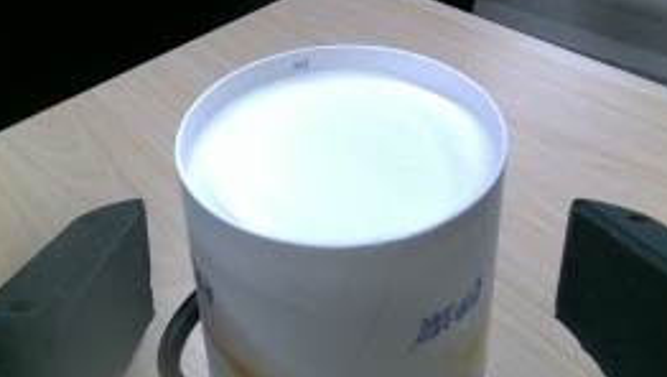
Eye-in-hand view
Give me the range from the camera to the point at column 344, row 273.
Roughly 8.1 centimetres.

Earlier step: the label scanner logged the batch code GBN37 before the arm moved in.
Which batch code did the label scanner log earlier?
The label scanner logged batch code GBN37.

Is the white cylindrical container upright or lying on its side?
It is standing upright.

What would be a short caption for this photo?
White cylinder between dark gripper jaws

Is the spot at pixel column 365, row 95 at less than 20 centimetres from the camera?
Yes.

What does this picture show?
A white cylindrical container with purple-blue markings stands on a light wood-grain surface between two dark gripper fingers.

